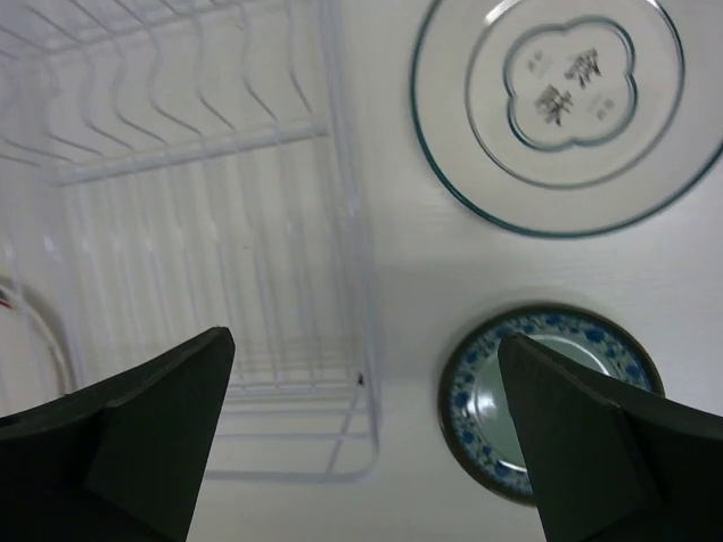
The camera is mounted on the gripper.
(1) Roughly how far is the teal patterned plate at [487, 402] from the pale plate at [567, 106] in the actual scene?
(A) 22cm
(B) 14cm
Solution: (A)
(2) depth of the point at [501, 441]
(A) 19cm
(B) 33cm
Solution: (B)
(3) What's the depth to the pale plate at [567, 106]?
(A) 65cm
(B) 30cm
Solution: (B)
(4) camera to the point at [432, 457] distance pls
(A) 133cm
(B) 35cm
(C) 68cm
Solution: (B)
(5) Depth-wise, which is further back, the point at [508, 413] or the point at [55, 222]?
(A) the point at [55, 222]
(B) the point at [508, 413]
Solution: (A)
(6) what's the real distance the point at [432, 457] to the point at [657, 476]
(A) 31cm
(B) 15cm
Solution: (A)
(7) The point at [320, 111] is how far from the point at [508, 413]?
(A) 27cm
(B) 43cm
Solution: (A)
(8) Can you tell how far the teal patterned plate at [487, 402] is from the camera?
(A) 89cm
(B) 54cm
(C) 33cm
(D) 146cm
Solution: (C)
